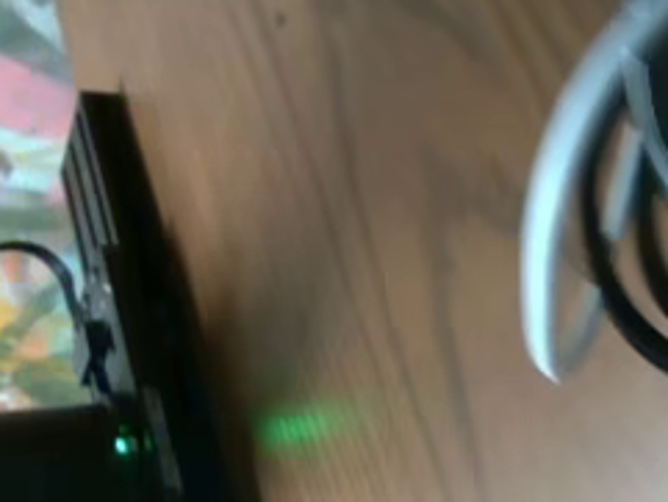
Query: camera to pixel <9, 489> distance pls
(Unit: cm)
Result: 31.8 centimeters
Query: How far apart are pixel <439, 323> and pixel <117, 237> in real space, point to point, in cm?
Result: 22.2 centimeters
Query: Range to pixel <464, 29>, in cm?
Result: 21.9 centimeters
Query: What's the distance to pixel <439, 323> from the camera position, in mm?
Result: 227 millimeters
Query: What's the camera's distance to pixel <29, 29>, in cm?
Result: 87.2 centimeters
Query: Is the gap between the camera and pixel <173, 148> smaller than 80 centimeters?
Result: yes
